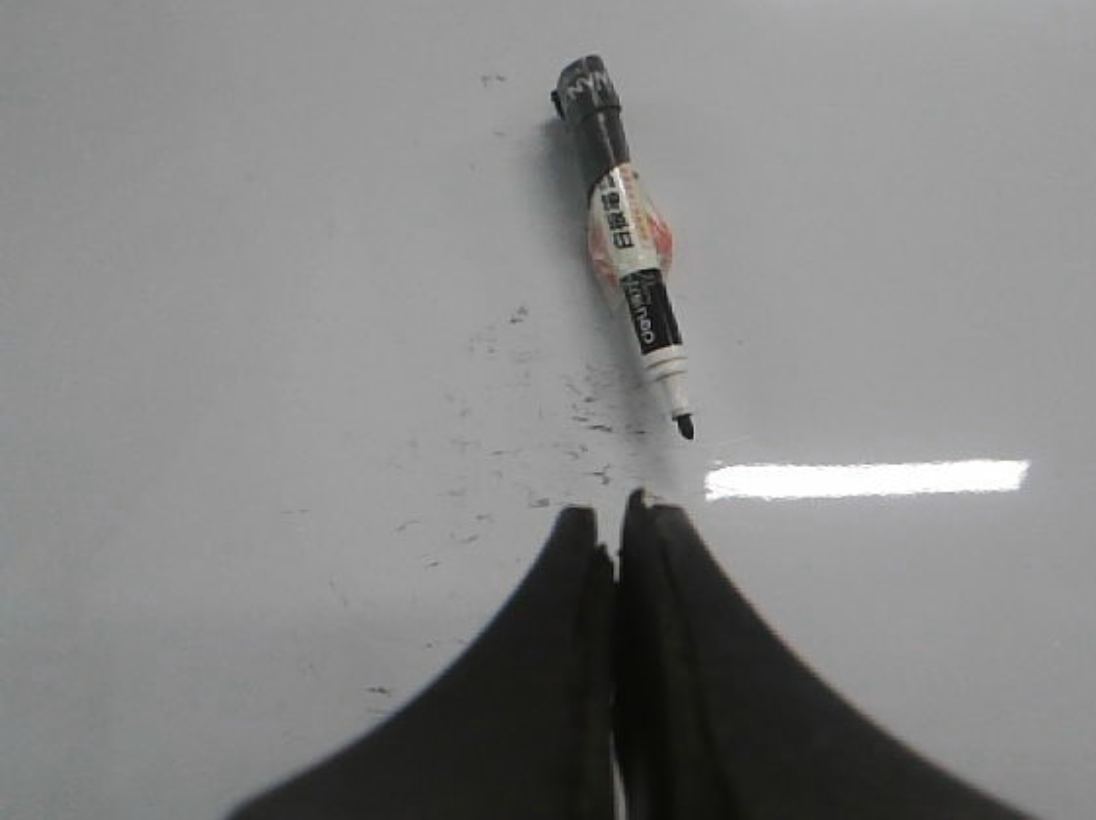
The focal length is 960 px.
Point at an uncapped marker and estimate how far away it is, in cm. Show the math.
Position in the image: (626, 245)
Endpoints: (562, 69), (683, 383)
Apparent size = √((683 - 562)² + (383 - 69)²) = 337 px
True size ≈ 11.9 cm
Distance from the camera = focal length × true size / apparent size = 960 × 11.9 / 337 = 33.9 cm
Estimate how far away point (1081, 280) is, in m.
0.344
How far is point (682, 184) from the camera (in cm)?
35.4
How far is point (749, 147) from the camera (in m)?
0.356
